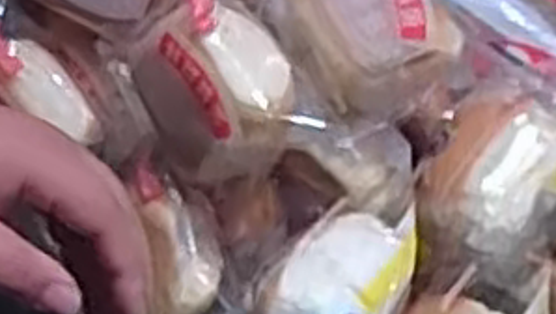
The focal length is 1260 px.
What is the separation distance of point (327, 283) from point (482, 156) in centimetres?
9.7

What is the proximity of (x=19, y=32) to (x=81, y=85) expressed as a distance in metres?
0.05

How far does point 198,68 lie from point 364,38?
3.40 inches

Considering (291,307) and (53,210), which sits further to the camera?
(291,307)

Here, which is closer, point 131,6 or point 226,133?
point 226,133

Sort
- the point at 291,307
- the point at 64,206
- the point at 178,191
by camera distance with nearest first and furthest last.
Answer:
the point at 64,206
the point at 291,307
the point at 178,191

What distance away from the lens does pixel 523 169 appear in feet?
2.05

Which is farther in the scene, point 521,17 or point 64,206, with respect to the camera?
point 521,17

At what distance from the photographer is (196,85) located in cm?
61.5

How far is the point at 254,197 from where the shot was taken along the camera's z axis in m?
0.68

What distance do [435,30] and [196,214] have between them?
0.501 feet

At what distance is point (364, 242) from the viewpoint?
625mm

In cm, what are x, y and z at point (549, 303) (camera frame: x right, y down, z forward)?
(13.0, 7.1, 62.5)

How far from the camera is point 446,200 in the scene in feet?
2.07

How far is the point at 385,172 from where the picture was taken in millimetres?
664

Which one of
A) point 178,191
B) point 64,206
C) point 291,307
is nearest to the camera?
point 64,206

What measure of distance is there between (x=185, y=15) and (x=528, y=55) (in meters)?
0.19

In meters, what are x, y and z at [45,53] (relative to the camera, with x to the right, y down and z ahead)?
(-0.132, -0.059, 0.709)

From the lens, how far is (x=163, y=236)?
65.5 cm

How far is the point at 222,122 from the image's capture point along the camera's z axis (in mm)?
610

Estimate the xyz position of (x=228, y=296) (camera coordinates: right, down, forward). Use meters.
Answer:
(-0.026, 0.073, 0.662)

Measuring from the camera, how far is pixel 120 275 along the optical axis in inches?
19.85

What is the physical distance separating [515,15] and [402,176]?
0.12m
